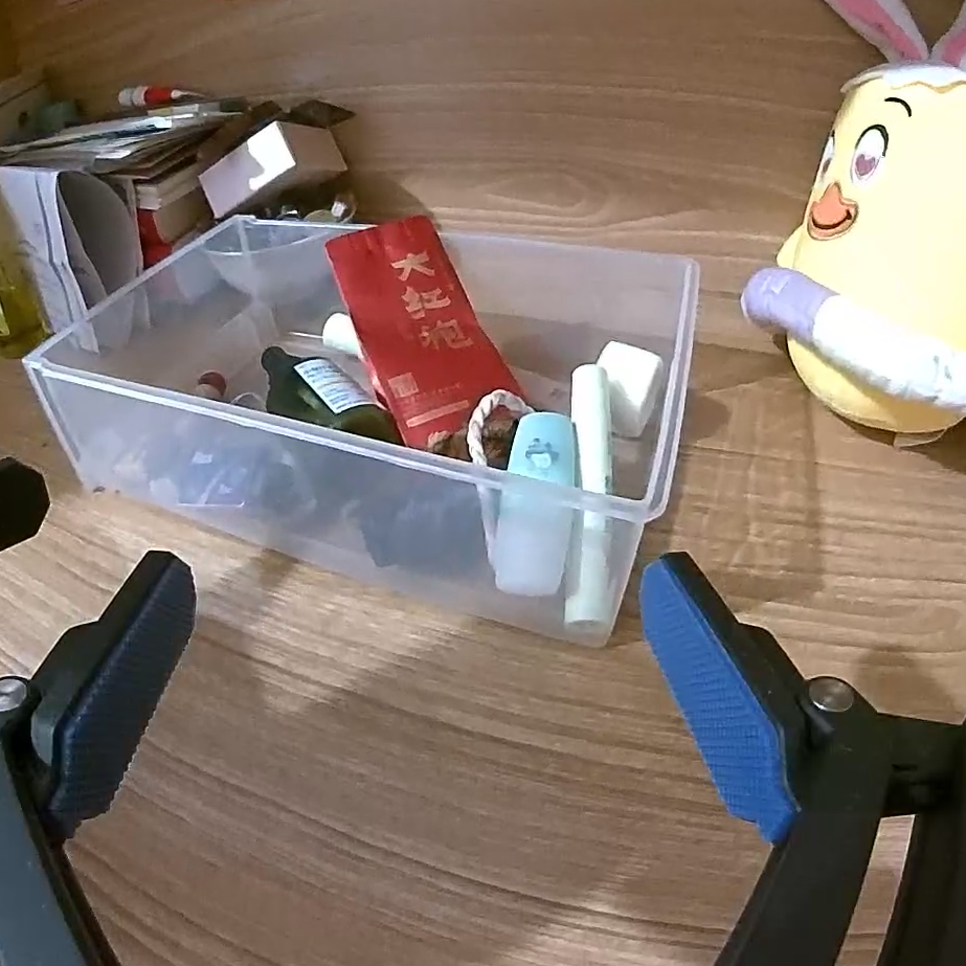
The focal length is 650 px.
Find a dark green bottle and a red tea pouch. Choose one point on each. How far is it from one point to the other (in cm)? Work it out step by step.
Dark green bottle: pixel (311, 390), depth ≈ 26.6 cm
Red tea pouch: pixel (433, 362), depth ≈ 27.5 cm
Difference across the image ≈ 5.2 cm
Depth difference = 27.5 - 26.6 = 0.9 cm
Straight-line distance = √(difference across the image² + depth difference²) = √(5.2² + 0.9²) = 5.3 cm
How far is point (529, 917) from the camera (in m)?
0.129
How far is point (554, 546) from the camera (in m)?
0.177
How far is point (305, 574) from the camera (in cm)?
24.4
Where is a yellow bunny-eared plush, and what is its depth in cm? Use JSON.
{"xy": [927, 201], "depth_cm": 18.8}
